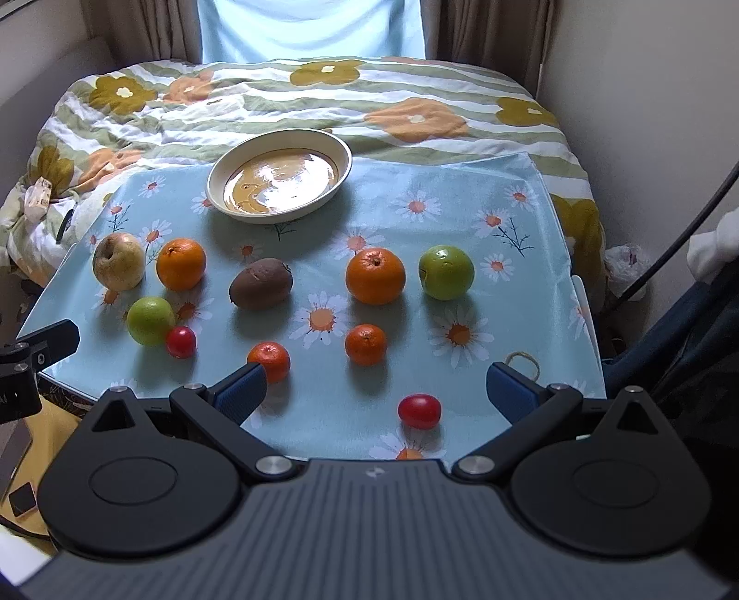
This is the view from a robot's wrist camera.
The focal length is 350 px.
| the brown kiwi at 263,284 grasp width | 1.8 in. |
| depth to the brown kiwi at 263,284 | 12.5 in. |
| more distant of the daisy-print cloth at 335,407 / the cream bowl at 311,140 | The cream bowl. |
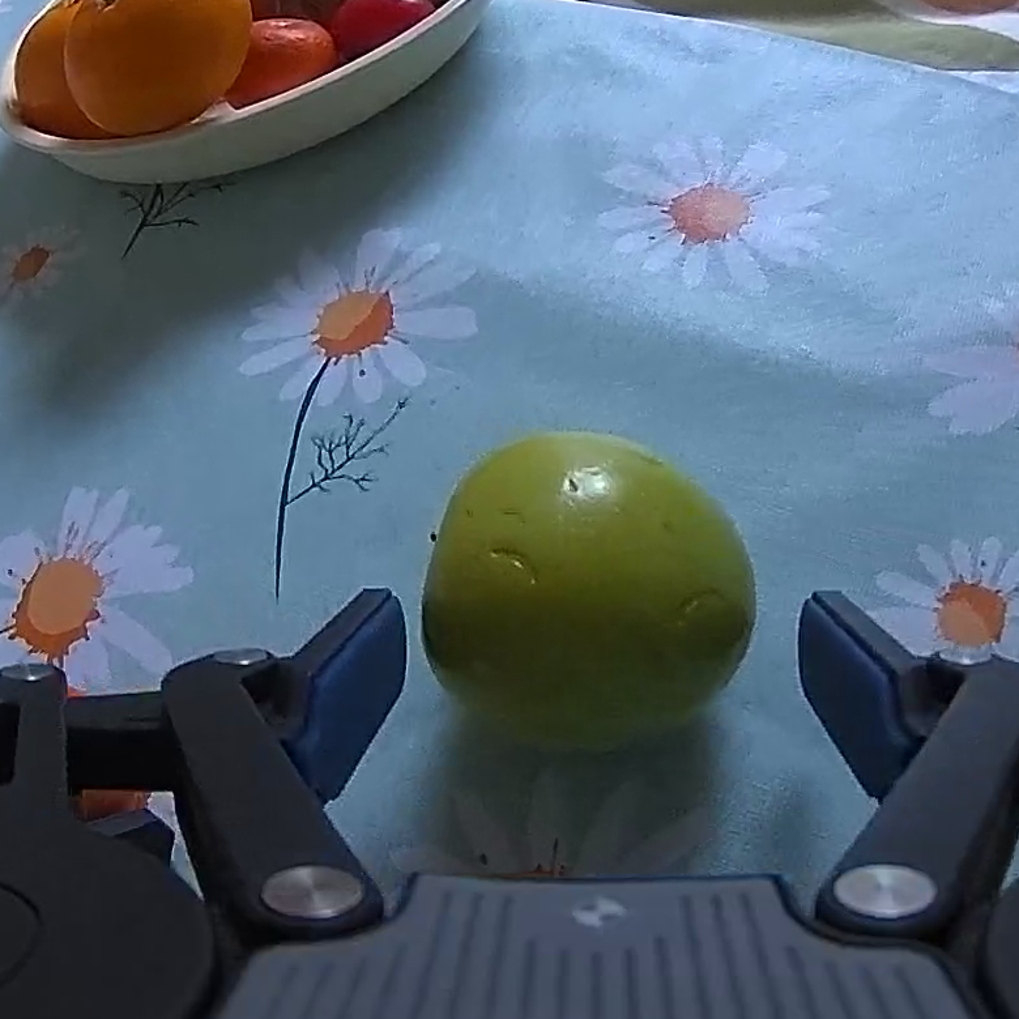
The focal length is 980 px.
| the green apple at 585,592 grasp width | 1.8 in. |
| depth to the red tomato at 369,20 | 11.0 in. |
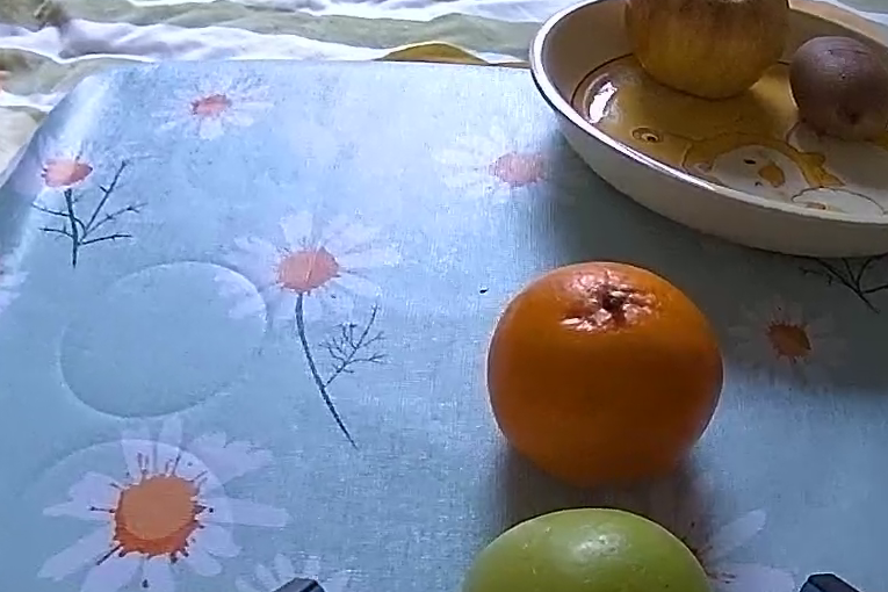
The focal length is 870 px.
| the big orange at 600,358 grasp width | 2.3 in. |
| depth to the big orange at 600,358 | 8.0 in. |
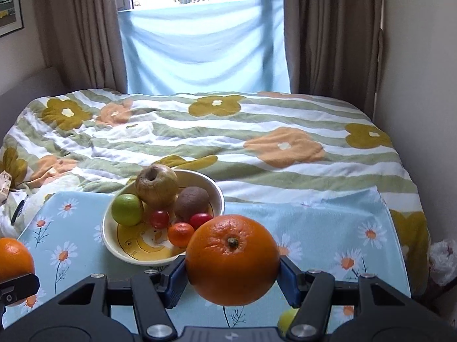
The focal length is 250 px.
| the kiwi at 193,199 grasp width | 2.3 in. |
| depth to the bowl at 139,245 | 13.9 in. |
